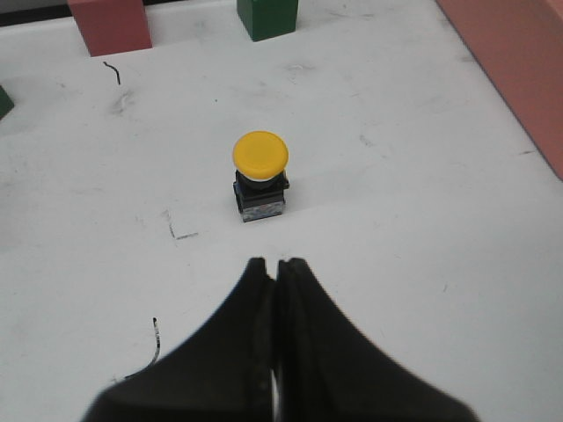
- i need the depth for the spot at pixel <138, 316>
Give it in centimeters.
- ~30.6 centimeters
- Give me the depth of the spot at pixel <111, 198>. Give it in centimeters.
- ~35.1 centimeters
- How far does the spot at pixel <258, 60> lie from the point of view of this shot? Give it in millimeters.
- ~437 millimeters
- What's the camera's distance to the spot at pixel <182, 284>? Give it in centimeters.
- ~32.0 centimeters
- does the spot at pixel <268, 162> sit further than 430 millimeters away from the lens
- No
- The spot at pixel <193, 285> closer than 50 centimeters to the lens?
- Yes
